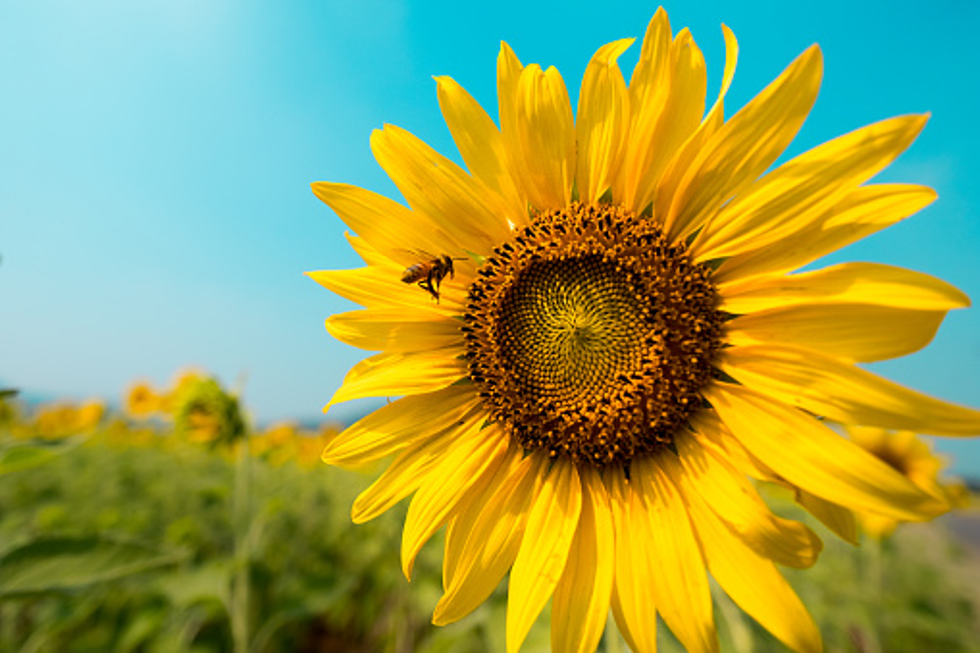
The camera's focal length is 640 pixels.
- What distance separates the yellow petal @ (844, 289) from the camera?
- 7.2 inches.
